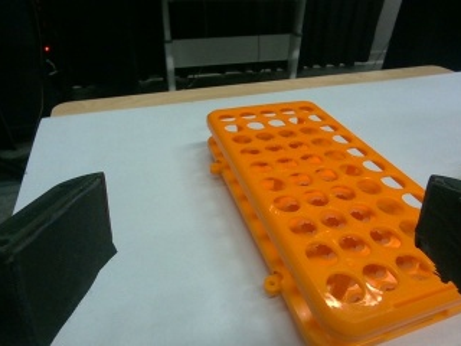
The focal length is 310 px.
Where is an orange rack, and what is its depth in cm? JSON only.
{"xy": [329, 202], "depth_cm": 21.4}
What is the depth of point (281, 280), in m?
0.20
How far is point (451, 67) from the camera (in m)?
1.23
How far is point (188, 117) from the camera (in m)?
0.42
